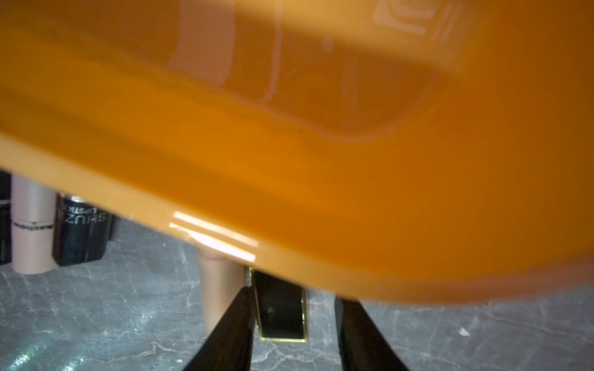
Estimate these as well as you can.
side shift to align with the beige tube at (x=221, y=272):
Left by 1.3 inches
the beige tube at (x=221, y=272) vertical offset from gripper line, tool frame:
Up by 0.5 inches
